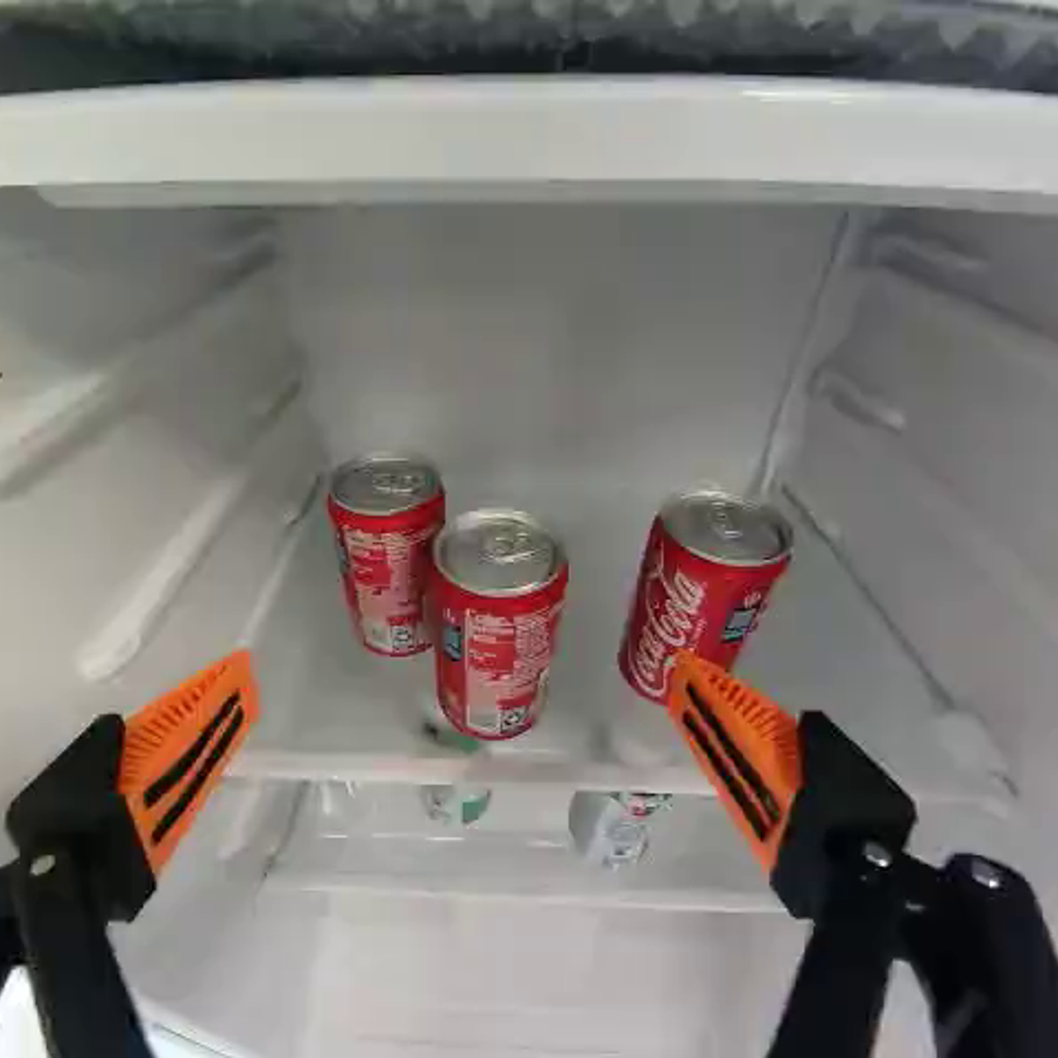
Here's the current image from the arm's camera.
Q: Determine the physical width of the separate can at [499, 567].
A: 2.0 inches
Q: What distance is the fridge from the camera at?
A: 7.8 inches
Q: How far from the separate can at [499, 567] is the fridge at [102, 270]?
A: 7.5 inches
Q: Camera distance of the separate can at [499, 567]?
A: 8.2 inches
